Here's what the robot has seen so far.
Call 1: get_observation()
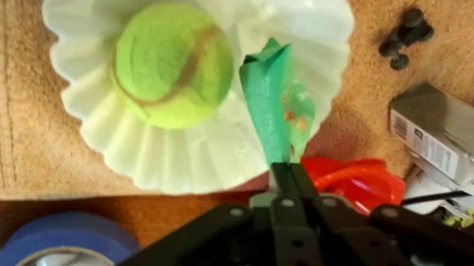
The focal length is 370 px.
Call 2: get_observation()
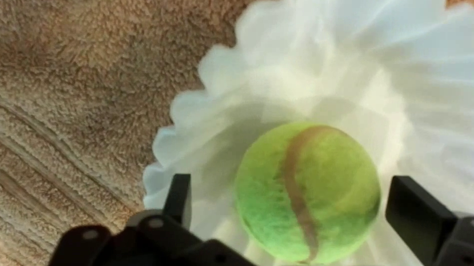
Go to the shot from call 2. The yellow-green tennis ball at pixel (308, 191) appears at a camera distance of 6 in.
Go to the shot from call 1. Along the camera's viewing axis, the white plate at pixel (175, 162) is 9 in out.
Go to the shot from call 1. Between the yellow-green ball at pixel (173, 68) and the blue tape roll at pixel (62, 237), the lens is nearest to the yellow-green ball.
